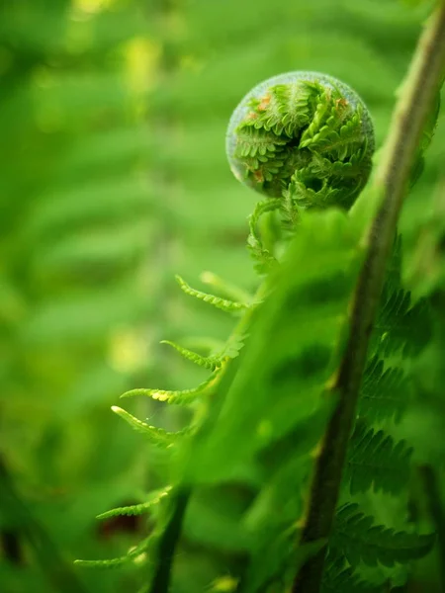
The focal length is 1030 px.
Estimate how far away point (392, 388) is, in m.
0.224
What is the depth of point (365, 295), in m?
0.192
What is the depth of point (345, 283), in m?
0.191
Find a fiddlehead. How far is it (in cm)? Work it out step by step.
Position in the image: (302, 140)
Edge pixels: (230, 119), (369, 162)
Size in pixels = √((369 − 230)² + (162 − 119)²) = 145 px
Physical size ≈ 3.0 cm
Depth = focal length × physical size / size in pixels = 1030 × 3.0 / 145 = 21.3 cm
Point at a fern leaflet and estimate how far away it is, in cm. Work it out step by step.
Position in the image: (375, 540)
Edge pixels: (333, 530), (427, 552)
Size in pixels = √((427 − 333)² + (552 − 530)²) = 97 px
Physical size ≈ 2.1 cm
Depth = focal length × physical size / size in pixels = 1030 × 2.1 / 97 = 22.3 cm
